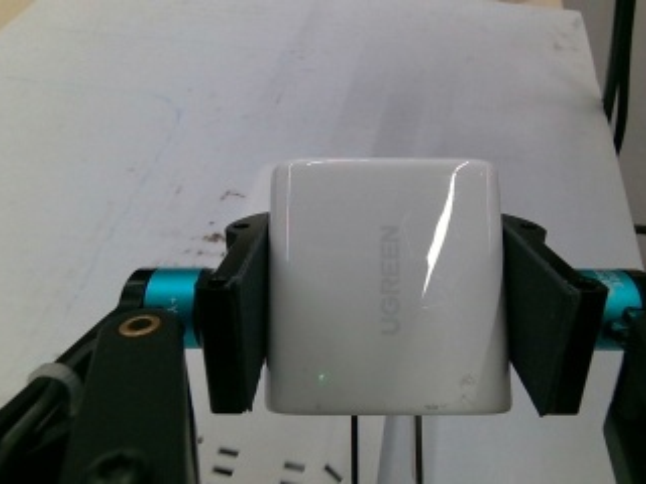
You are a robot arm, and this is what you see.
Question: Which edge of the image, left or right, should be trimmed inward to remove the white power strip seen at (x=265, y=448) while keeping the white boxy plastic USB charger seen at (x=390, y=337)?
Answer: left

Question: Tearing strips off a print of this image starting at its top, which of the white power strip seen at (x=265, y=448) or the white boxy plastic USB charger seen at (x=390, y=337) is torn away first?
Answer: the white boxy plastic USB charger

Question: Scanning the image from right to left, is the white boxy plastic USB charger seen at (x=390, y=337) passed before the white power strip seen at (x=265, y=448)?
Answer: yes

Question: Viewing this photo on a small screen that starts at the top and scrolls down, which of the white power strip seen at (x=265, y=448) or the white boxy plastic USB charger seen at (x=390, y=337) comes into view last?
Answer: the white power strip

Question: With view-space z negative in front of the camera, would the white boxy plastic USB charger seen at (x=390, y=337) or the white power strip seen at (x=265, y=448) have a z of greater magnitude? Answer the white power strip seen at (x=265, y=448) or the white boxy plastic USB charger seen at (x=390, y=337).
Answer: the white power strip

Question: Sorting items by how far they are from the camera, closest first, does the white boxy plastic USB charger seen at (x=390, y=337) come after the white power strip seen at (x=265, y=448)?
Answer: no

